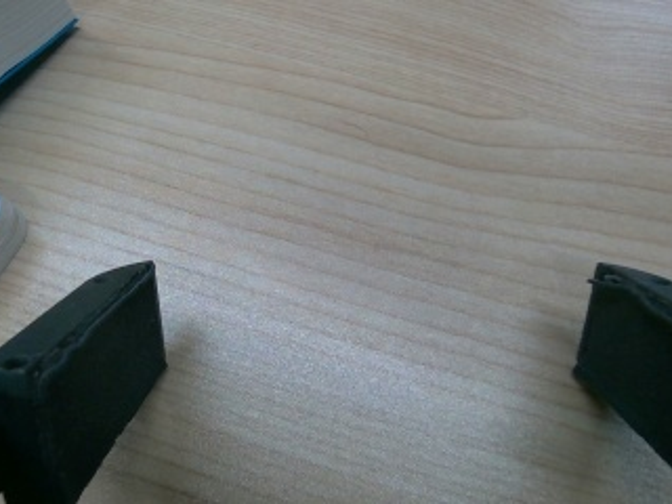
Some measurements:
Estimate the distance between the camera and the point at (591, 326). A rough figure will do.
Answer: 81 mm.
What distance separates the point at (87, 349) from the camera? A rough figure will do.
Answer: 61 mm.
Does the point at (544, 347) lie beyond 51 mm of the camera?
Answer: Yes.
